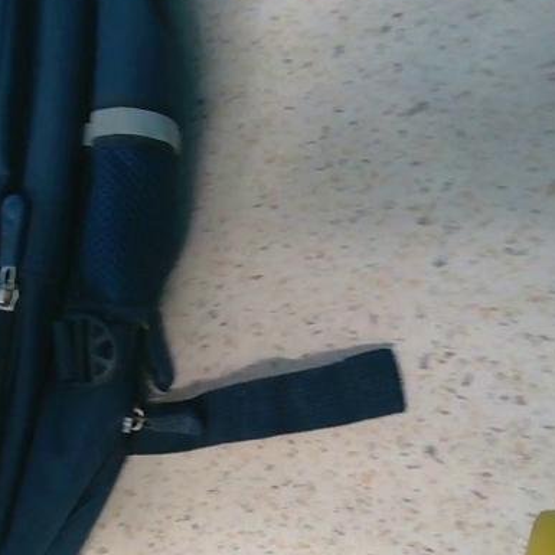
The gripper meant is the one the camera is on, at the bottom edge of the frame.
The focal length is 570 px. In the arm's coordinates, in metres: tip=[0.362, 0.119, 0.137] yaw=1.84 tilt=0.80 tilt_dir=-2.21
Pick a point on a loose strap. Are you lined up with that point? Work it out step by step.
Loose strap: pixel (284, 397)
Where the gripper would land if lowered straight down: (441, 470)
Error right in the picture: about -0.062 m
Error up in the picture: about 0.027 m
Picture right, in the arm's axes = (cos(yaw), sin(yaw)) = (cos(1.84), sin(1.84)) = (-0.266, 0.964)
Picture up, in the arm's axes = (-sin(yaw), cos(yaw)) = (-0.964, -0.266)
Move = error right * picture right + error up * picture up = -0.062 * (-0.266, 0.964) + 0.027 * (-0.964, -0.266) = (-0.010, -0.067) m
Goal = tip + move = (0.362, 0.119) + (-0.010, -0.067) = (0.352, 0.052) m
Length of the move = sqrt((-0.010)^2 + (-0.067)^2) = 0.068 m
Lined up (within 0.02 m)? 0.068 >= 0.02, so no
